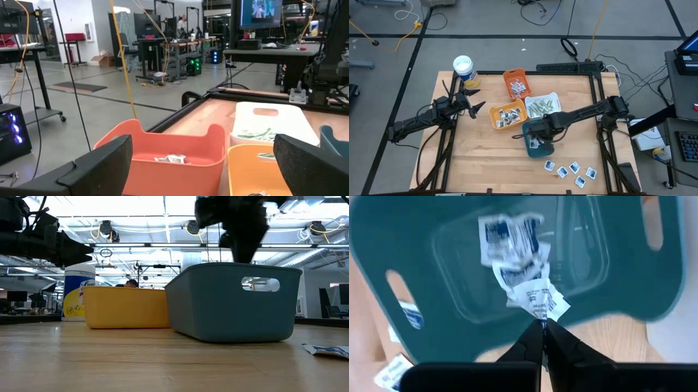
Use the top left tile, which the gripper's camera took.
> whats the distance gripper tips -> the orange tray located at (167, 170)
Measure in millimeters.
About 198 mm
